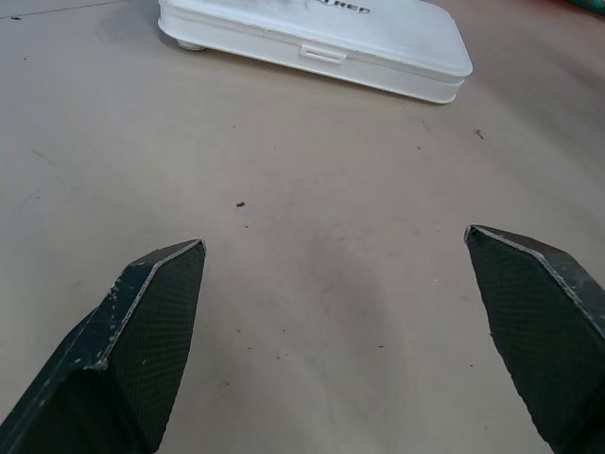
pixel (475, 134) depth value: 24.7 centimetres.
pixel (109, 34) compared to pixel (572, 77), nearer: Pixel (109, 34).
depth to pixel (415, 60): 23.0 centimetres.
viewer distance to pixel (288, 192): 18.3 centimetres.
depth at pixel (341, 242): 17.1 centimetres.
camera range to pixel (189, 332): 8.8 centimetres.
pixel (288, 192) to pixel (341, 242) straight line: 3.7 centimetres.
